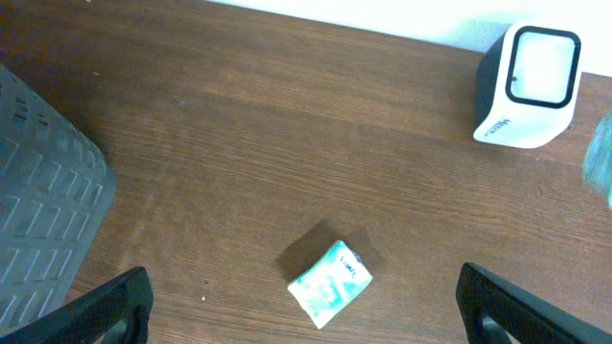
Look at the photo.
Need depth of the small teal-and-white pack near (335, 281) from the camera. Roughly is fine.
13 in
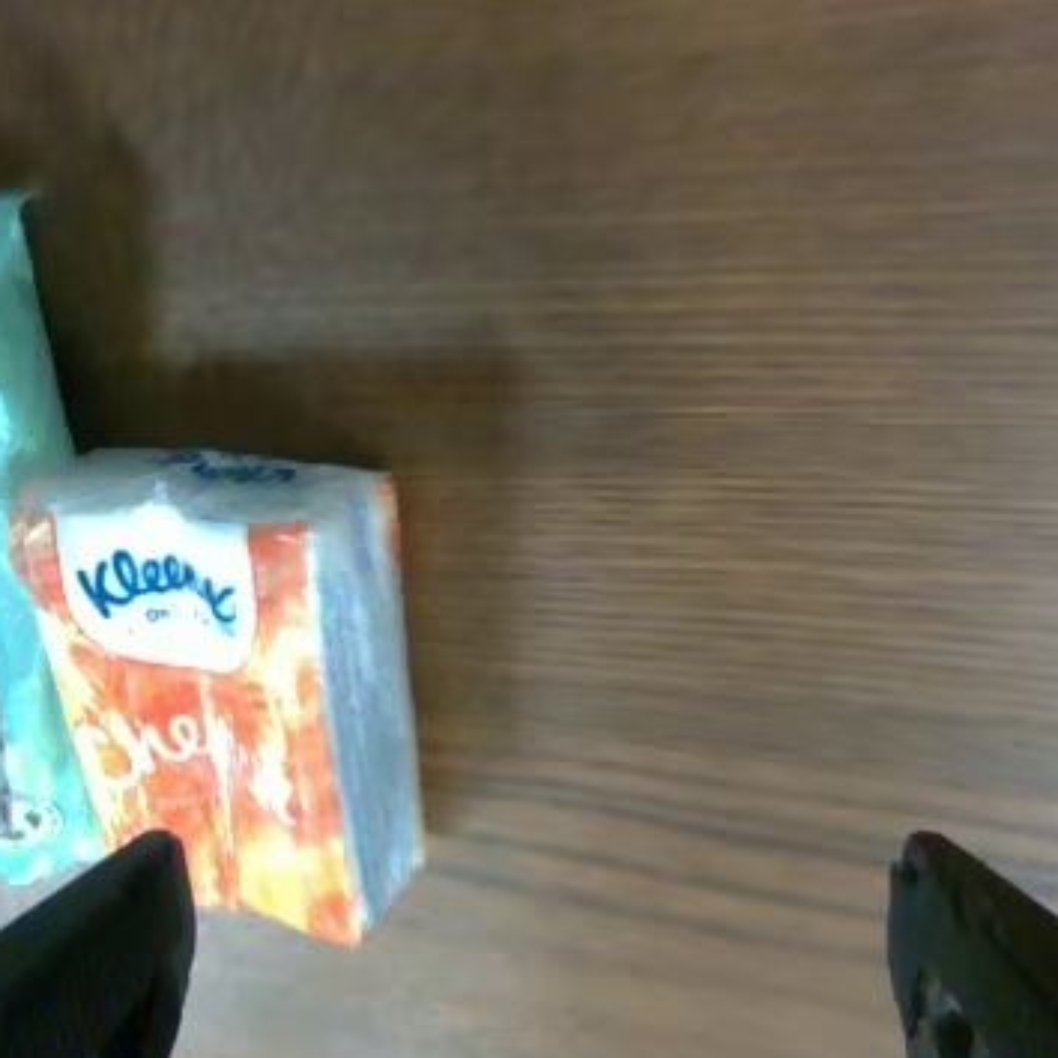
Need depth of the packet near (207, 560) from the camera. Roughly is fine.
5 in
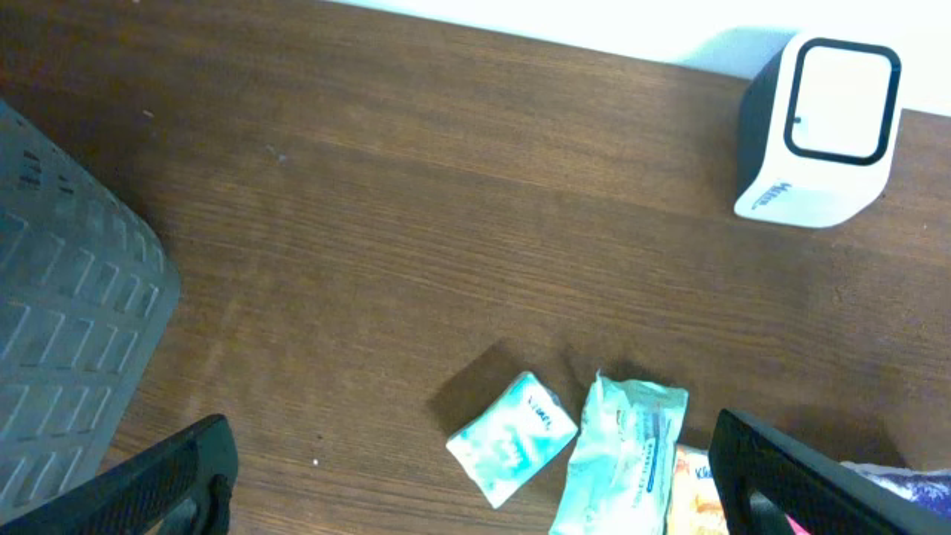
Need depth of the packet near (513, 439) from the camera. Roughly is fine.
12 in
